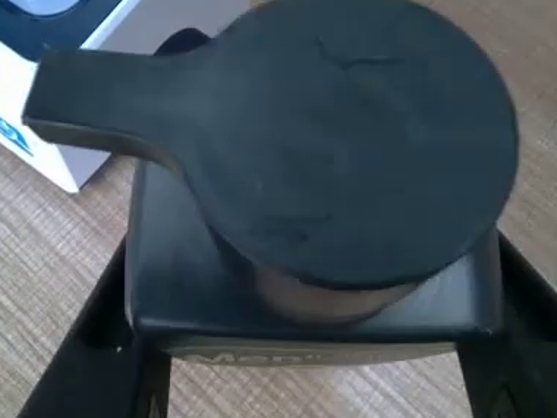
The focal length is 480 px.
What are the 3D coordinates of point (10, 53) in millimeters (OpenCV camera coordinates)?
(-66, -38, 116)

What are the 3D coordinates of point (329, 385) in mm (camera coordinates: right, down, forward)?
(17, 59, 159)

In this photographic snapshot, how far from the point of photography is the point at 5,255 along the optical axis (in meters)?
0.16

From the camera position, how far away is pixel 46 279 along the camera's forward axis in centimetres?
15.9

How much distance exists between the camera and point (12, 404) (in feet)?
0.48

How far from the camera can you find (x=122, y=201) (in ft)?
0.56

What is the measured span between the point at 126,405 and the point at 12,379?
0.10 metres

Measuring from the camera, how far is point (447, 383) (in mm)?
165

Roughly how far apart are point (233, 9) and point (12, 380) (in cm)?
15.1

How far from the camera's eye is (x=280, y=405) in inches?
6.12

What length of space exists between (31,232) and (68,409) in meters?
0.11

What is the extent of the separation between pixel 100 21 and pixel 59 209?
0.231 feet

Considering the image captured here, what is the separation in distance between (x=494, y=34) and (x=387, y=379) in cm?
15.9

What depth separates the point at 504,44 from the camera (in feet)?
0.72

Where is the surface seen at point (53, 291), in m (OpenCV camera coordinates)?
(-0.076, 0.028, 0.158)

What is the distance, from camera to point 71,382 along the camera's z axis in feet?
0.24

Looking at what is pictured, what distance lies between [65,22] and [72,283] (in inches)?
3.28

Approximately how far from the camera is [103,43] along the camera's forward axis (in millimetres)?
128
